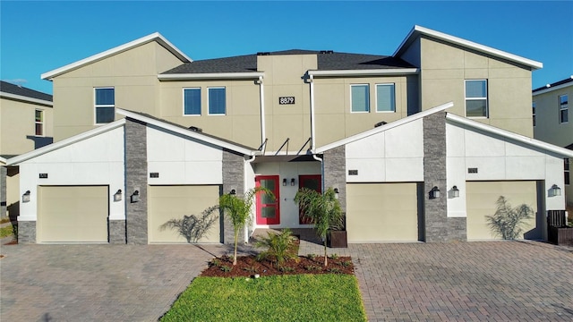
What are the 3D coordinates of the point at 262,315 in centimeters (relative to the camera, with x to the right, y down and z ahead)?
(-45, 296, 684)

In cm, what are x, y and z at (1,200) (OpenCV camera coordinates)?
(-1358, 190, 1700)

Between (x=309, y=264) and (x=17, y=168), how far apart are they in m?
17.2

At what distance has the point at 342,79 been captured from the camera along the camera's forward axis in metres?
14.9

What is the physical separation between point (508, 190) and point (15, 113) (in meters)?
23.8

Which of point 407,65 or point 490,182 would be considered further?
point 407,65

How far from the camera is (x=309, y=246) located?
12289mm

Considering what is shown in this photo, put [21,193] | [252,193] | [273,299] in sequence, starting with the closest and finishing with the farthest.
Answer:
[273,299], [252,193], [21,193]

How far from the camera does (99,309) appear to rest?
7.46 m

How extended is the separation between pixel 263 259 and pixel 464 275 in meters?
5.32

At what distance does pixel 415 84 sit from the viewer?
48.6ft

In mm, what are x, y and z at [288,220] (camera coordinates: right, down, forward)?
(98, 2609, 15641)

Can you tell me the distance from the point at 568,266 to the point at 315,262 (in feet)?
22.2

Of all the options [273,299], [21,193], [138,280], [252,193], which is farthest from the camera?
[21,193]

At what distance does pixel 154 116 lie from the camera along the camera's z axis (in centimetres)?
1472

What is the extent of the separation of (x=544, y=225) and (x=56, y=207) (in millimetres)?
17443

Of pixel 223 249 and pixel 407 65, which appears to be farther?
pixel 407 65

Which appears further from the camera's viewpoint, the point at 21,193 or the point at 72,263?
the point at 21,193

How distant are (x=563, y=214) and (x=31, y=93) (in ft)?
90.7

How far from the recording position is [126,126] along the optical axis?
41.8 ft

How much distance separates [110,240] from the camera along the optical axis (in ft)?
41.9

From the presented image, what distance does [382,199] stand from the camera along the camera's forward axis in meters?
12.7

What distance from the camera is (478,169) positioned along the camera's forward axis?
12.4m
